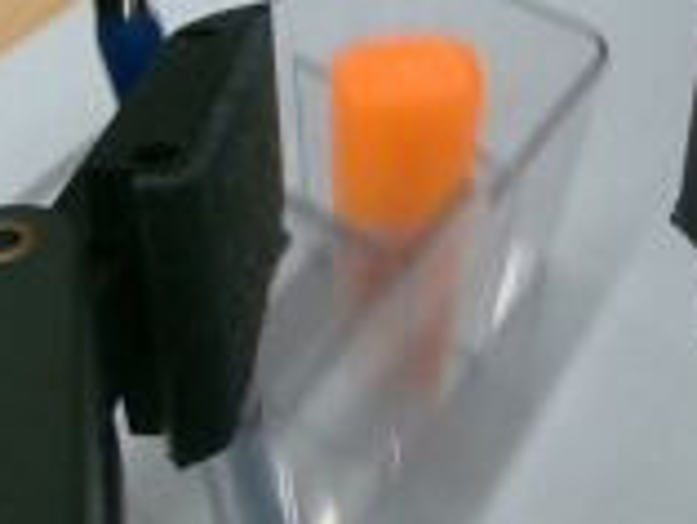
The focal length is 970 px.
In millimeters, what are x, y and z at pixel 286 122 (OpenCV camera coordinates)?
(-14, -33, 229)

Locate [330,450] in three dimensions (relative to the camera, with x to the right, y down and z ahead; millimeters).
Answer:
(-3, 36, 189)

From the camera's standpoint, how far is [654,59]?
328mm

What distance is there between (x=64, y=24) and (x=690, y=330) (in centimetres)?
23.3

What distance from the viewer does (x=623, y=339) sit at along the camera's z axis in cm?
26.5

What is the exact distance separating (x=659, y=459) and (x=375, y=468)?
7.3cm

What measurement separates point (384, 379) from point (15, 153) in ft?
0.566

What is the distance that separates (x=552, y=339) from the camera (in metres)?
0.266

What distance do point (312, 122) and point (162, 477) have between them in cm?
9.5

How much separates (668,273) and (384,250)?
13.9cm

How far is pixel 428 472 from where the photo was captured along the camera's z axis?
0.245m

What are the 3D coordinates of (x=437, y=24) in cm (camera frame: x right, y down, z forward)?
(2.2, -5.9, 23.4)

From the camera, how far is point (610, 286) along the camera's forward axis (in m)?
0.275

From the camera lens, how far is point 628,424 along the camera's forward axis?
0.251 m

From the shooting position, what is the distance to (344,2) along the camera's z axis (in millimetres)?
220

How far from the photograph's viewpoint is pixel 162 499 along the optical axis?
24.2 cm

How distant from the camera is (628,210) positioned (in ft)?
0.954
